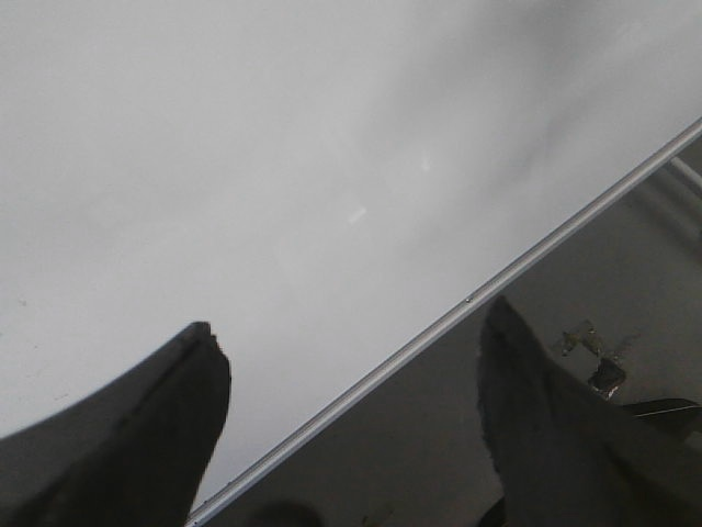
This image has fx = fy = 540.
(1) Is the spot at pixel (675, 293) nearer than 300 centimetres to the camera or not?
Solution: yes
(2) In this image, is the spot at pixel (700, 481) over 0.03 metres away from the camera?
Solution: yes
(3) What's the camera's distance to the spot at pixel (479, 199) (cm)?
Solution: approximately 41.7 centimetres
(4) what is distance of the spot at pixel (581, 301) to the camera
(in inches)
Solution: approximately 45.2 inches
